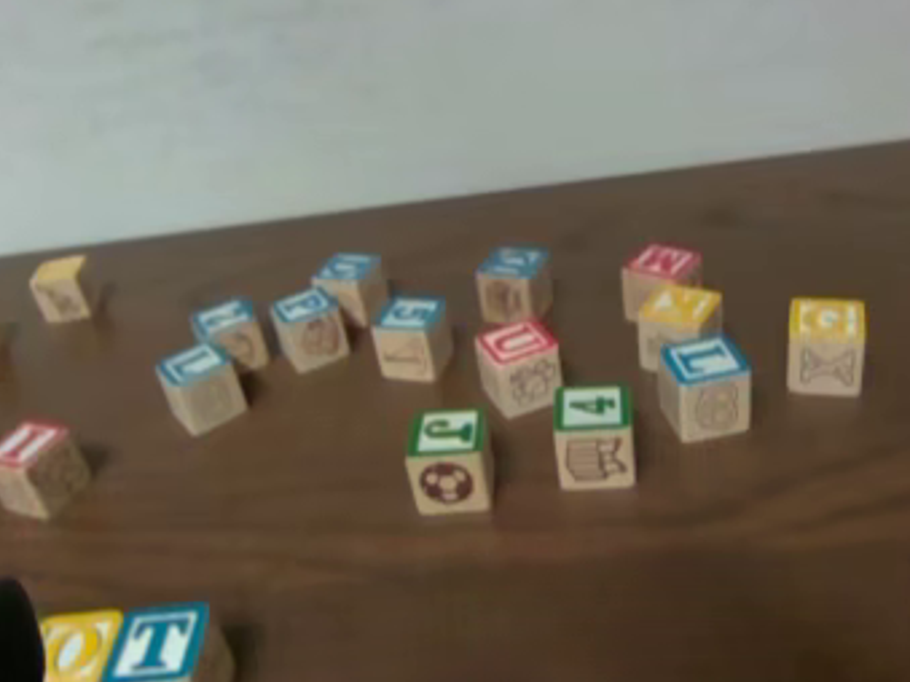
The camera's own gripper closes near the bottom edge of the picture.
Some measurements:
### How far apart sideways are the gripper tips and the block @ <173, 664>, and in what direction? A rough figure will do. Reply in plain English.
The arm's lateral step to align the jaws with the block @ <173, 664> is 89 millimeters to the left.

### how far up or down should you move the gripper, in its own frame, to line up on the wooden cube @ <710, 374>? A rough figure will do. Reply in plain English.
The TCP, moving up or down in the end effector's frame to center on the wooden cube @ <710, 374>, needs to go 92 millimeters down.

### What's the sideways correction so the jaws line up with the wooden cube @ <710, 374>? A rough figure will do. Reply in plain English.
The left/right displacement of the wooden cube @ <710, 374> relative to the tool tip is 100 millimeters to the right.

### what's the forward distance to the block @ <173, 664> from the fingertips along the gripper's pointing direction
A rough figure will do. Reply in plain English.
The forward distance from the fingertips along the gripper's pointing direction to the block @ <173, 664> is 129 millimeters.

